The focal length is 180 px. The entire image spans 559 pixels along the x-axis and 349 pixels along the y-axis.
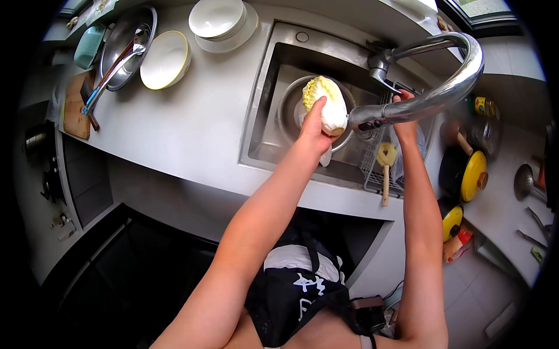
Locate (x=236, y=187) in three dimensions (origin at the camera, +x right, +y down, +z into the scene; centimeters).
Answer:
(-13.1, 4.2, 54.3)

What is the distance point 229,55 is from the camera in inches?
16.03

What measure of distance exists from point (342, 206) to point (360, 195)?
0.240 feet

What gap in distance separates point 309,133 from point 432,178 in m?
0.59

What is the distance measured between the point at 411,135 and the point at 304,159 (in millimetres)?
257

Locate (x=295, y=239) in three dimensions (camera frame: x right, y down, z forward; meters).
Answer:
(0.052, 0.211, 0.553)

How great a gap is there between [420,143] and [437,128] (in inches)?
4.37

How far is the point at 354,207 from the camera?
1.803 ft

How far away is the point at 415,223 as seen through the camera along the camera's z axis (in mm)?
264

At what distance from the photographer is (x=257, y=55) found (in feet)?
1.35

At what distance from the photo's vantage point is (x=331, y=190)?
53.9 centimetres

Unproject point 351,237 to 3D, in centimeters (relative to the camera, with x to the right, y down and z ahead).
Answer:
(46.9, 41.9, 106.5)

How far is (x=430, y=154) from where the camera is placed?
19.52 inches

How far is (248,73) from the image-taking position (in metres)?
0.43

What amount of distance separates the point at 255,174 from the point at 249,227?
0.27 m

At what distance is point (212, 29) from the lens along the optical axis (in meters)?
0.29

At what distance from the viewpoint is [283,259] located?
0.45 m
